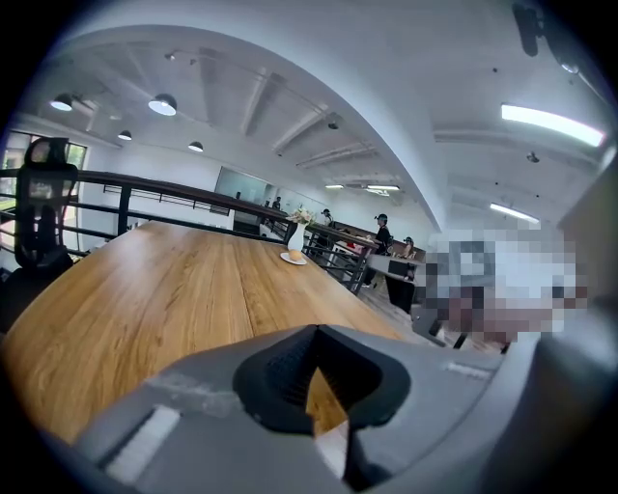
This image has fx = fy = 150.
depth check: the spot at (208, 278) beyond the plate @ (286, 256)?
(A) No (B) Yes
(A) No
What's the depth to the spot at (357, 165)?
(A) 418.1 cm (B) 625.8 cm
(A) 418.1 cm
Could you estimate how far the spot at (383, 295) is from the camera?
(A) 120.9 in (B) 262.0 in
(A) 120.9 in
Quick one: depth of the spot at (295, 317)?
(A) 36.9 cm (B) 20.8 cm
(A) 36.9 cm
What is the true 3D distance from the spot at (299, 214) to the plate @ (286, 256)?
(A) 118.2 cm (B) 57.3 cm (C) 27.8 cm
(C) 27.8 cm
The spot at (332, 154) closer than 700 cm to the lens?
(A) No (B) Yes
(B) Yes
